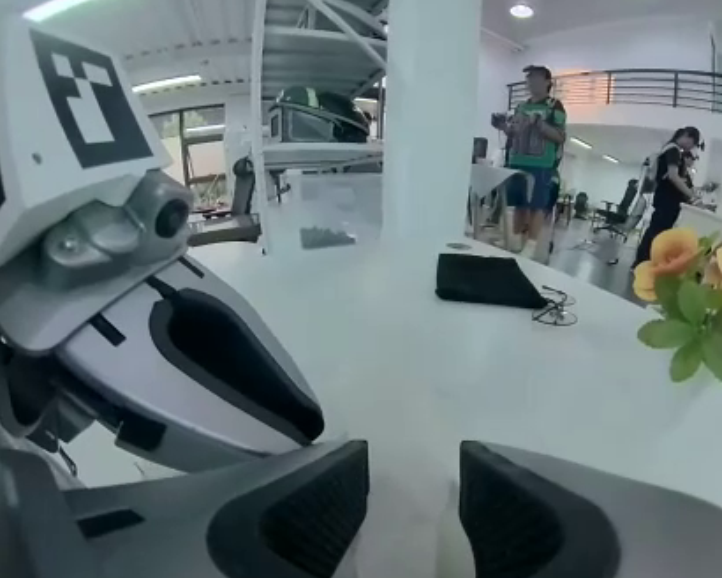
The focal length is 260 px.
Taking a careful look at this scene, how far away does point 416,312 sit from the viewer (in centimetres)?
30.1

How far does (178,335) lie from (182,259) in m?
0.044

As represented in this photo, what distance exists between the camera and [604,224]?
3.812 metres

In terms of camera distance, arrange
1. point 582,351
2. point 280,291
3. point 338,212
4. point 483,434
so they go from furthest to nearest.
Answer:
point 338,212
point 280,291
point 582,351
point 483,434

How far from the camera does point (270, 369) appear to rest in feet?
0.417

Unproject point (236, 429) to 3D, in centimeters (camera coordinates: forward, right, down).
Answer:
(8.4, -4.5, 4.7)

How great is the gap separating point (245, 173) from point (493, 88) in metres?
5.839

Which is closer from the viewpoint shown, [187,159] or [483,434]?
[483,434]

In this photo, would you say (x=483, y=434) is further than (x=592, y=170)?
No

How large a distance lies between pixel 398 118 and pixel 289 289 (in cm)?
72.5

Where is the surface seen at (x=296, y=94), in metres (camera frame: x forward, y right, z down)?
(0.890, -0.257, -0.717)

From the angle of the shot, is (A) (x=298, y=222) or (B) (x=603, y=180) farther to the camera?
(B) (x=603, y=180)

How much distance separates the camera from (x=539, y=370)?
19.0cm

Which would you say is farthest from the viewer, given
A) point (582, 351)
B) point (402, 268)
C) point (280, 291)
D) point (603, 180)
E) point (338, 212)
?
point (603, 180)

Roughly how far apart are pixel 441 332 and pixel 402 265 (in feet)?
0.712

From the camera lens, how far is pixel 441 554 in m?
0.085

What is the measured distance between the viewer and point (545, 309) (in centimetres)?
28.4

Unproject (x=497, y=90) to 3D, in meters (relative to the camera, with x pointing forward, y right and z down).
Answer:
(4.861, 2.894, -4.625)

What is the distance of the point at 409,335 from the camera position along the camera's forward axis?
259mm

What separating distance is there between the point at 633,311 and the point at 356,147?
3.248ft

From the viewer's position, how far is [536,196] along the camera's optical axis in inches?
65.00

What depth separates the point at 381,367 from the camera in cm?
21.7

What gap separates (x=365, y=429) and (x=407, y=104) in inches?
35.44
